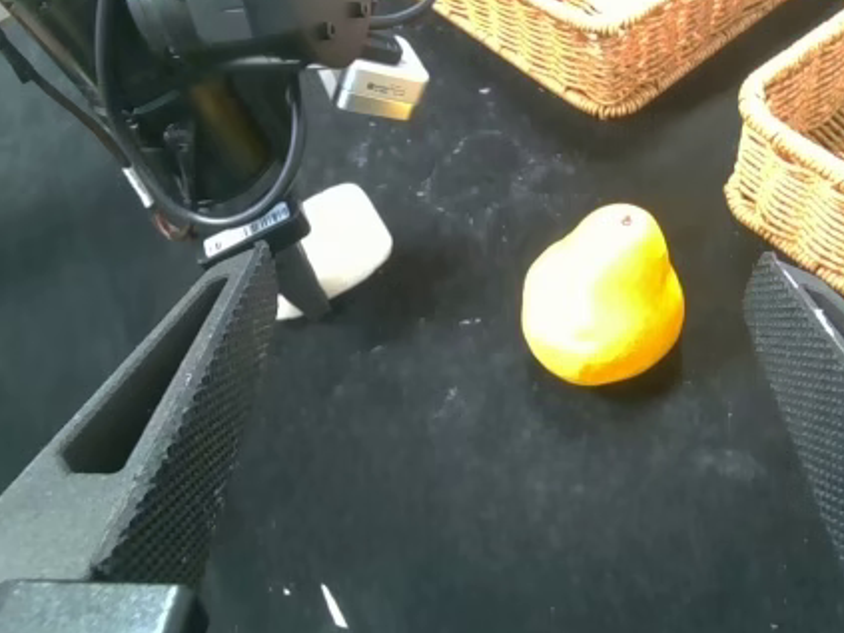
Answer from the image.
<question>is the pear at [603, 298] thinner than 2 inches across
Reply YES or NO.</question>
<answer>NO</answer>
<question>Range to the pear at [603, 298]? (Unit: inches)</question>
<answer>approx. 10.5 inches</answer>
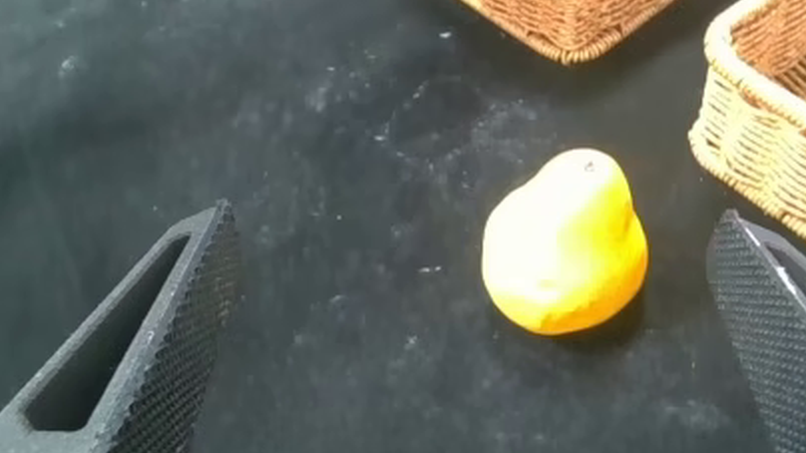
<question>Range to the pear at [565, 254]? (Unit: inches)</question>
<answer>approx. 10.3 inches</answer>
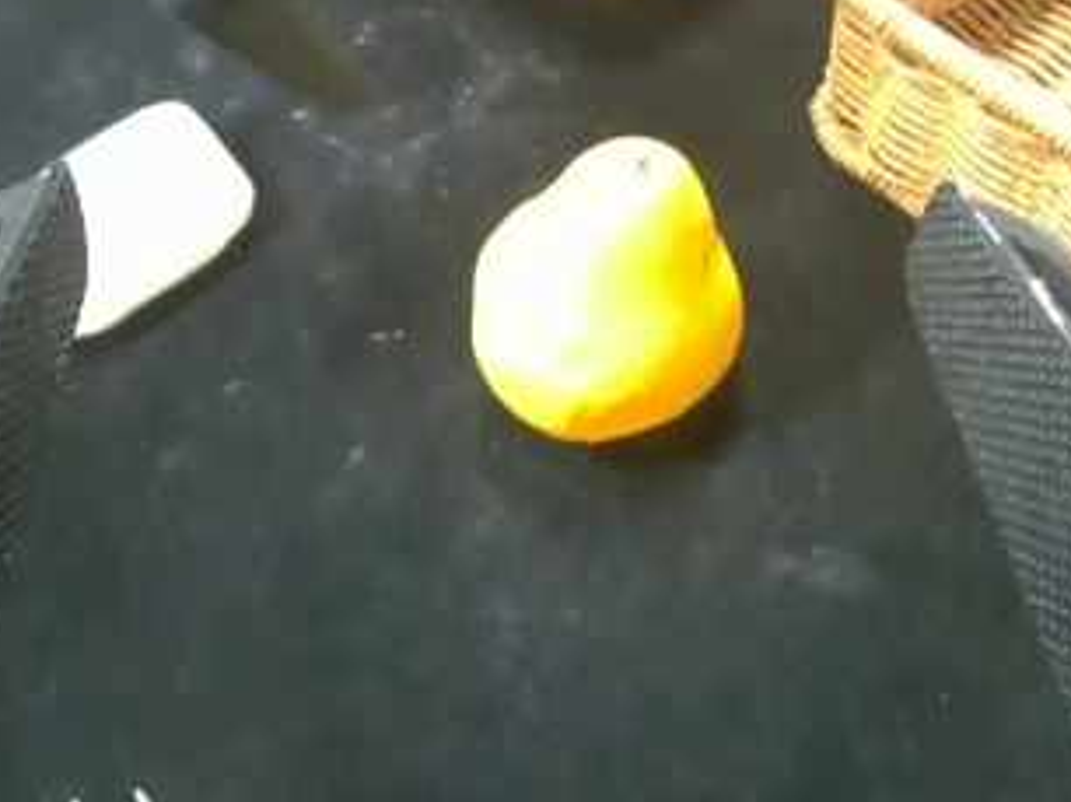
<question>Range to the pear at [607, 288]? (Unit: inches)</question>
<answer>approx. 11.0 inches</answer>
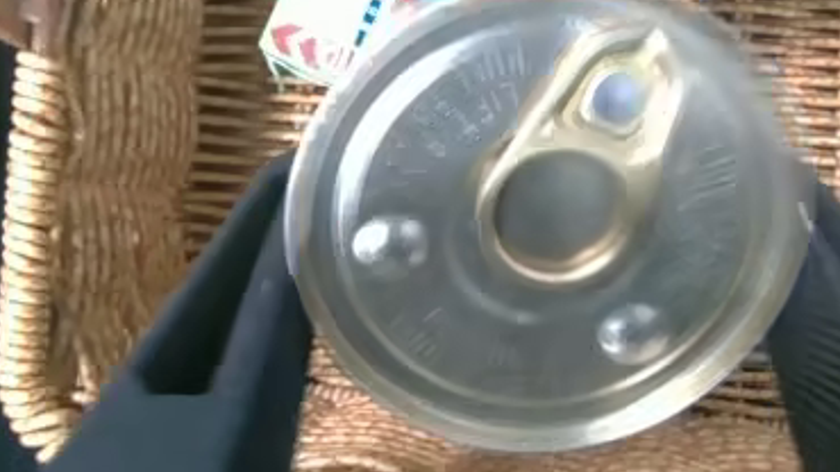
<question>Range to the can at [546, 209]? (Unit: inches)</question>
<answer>approx. 3.7 inches</answer>
